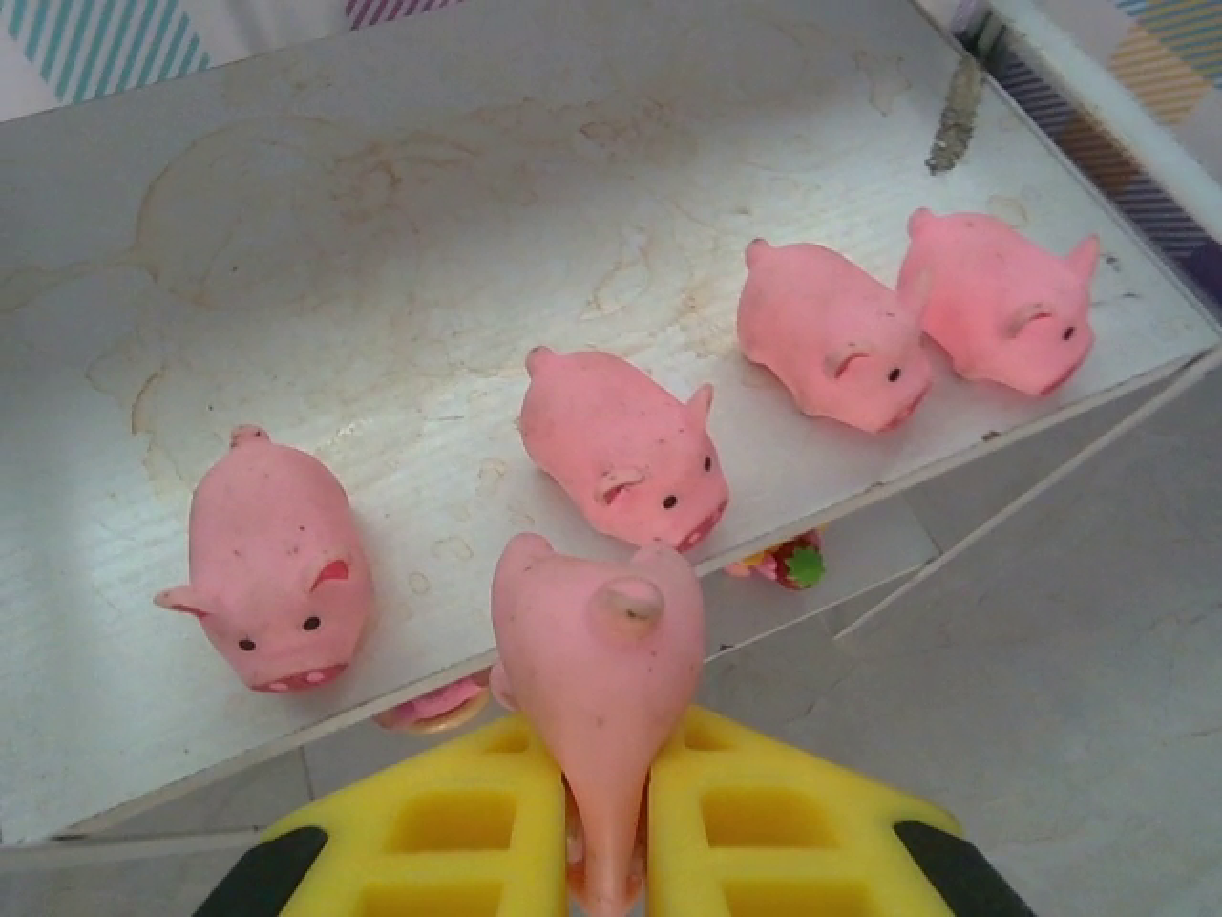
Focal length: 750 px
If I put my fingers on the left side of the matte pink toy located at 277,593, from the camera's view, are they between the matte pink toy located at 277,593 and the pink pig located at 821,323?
no
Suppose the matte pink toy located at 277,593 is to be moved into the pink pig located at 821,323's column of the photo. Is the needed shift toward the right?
yes
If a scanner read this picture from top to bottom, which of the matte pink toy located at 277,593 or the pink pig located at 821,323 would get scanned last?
the matte pink toy
